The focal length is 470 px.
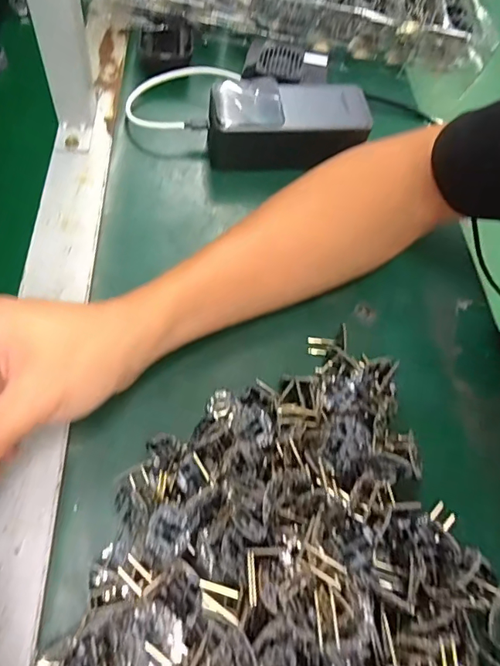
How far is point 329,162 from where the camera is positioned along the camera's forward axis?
31.2cm

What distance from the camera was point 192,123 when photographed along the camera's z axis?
1.231ft

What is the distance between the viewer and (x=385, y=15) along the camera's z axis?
1.371 ft

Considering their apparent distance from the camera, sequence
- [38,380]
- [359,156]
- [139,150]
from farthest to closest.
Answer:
1. [139,150]
2. [359,156]
3. [38,380]

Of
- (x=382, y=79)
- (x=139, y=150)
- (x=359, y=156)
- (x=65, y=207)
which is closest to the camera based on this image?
(x=359, y=156)

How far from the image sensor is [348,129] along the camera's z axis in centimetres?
35.9

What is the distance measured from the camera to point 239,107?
35.1 centimetres

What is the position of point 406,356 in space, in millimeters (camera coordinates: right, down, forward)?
(107, 12, 348)

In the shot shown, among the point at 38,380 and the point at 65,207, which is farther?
the point at 65,207

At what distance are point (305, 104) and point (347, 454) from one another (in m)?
0.262

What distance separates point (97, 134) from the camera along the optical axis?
38.1 centimetres

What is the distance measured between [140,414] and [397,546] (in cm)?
16.4

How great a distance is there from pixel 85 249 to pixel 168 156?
0.123m

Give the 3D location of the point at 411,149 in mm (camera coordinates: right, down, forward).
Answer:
(108, -125, 309)

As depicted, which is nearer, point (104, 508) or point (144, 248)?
point (104, 508)

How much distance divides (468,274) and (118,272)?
0.874 ft

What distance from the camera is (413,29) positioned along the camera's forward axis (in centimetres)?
43.5

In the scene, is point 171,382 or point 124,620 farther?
point 171,382

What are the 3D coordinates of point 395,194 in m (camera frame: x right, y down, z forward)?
(0.096, -0.093, 0.309)

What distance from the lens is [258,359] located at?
0.334 meters

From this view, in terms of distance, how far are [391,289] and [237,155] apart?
0.162 meters

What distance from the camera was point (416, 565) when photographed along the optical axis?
0.292 meters

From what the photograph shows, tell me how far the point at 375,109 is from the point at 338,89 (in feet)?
0.278
